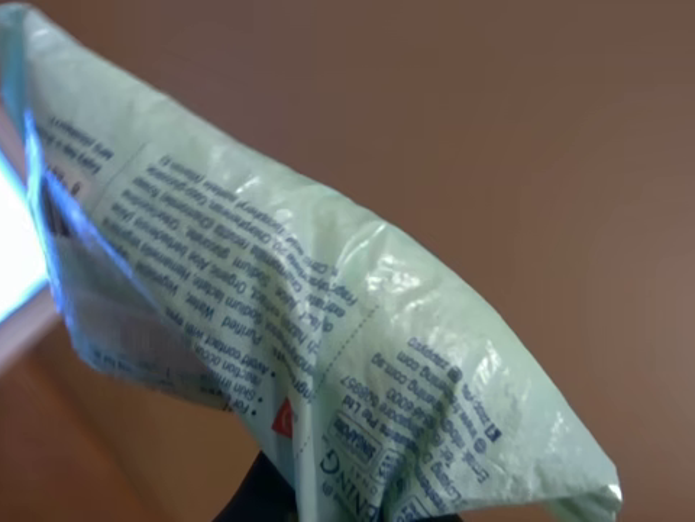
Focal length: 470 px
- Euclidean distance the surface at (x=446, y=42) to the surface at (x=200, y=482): 29.4 centimetres.
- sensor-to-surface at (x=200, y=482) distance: 30.5 centimetres.
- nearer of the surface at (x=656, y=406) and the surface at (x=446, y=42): The surface at (x=446, y=42).
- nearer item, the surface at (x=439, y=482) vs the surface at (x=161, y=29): The surface at (x=439, y=482).
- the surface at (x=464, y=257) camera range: 24.5 centimetres.
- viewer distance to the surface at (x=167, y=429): 28.4 centimetres.
